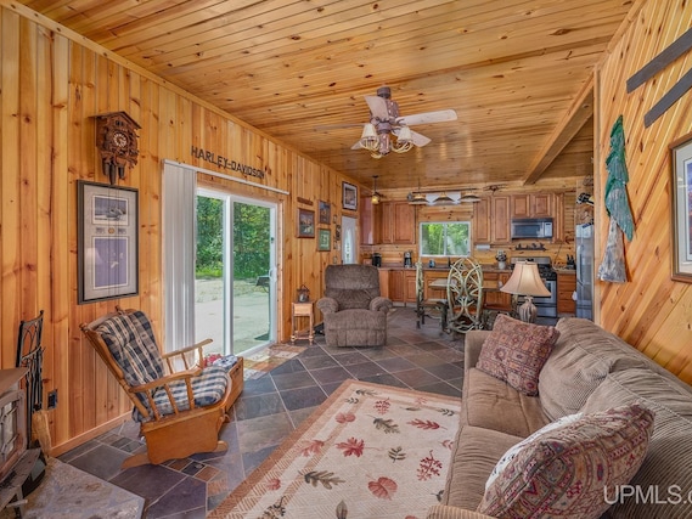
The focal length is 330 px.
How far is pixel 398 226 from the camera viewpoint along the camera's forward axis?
748 cm

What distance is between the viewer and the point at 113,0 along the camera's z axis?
1.84 metres

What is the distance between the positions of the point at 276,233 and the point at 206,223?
110 centimetres

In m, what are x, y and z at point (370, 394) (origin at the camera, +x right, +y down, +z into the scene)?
(0.21, 1.14, 2.77)

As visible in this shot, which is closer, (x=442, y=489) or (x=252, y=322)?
(x=442, y=489)

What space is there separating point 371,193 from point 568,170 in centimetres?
366

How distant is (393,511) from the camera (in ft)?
5.07

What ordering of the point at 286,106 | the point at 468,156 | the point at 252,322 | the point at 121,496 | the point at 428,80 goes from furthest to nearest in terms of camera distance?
1. the point at 468,156
2. the point at 252,322
3. the point at 286,106
4. the point at 428,80
5. the point at 121,496

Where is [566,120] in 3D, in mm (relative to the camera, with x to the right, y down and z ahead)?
(2255, -1419, 3326)

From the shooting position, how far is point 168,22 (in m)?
2.01

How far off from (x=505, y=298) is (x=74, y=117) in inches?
240

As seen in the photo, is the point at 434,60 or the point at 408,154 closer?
the point at 434,60

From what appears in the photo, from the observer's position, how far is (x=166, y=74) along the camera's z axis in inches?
103

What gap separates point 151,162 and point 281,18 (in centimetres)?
144

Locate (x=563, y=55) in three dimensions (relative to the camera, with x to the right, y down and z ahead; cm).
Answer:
(155, -145, 231)

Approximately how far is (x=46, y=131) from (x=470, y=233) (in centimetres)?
674

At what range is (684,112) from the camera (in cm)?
144

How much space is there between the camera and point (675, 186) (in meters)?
1.47

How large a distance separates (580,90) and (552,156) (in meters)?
1.89

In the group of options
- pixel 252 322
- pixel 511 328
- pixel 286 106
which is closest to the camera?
pixel 511 328

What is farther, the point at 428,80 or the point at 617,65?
the point at 428,80

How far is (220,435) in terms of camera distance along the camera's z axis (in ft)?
7.25

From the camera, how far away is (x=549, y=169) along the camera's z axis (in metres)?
5.63
